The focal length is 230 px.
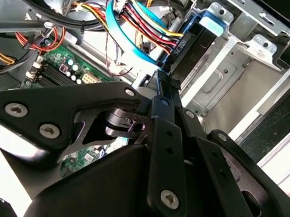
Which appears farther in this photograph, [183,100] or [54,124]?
[183,100]

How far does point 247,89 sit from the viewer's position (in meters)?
0.243

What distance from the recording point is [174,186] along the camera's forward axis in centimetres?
6.9

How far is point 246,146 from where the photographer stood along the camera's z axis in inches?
6.22

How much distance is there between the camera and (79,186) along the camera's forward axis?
64 mm

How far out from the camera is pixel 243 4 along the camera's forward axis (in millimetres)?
135

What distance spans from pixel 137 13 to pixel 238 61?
0.649 feet

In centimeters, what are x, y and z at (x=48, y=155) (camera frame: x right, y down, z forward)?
(-2.8, 1.4, 6.7)

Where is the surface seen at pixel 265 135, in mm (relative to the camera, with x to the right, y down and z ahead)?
(81, 18, 153)

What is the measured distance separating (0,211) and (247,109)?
345mm

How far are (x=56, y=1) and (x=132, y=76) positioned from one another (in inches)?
5.19

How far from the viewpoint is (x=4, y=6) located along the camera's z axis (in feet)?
0.735

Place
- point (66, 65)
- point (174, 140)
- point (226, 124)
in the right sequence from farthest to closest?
point (66, 65)
point (226, 124)
point (174, 140)

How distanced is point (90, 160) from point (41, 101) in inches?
12.67

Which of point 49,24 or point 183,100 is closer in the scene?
point 183,100

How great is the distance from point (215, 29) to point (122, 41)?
0.063 m

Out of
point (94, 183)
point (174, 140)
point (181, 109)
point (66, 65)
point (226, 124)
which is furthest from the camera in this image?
point (66, 65)

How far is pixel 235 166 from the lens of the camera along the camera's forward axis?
107 mm

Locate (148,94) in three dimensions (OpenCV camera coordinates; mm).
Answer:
(2, -8, 137)

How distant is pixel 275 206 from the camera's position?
8.7cm

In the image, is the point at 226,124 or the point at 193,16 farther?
the point at 226,124

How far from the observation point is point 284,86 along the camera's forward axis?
14.6cm

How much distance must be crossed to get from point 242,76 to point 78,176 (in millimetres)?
269
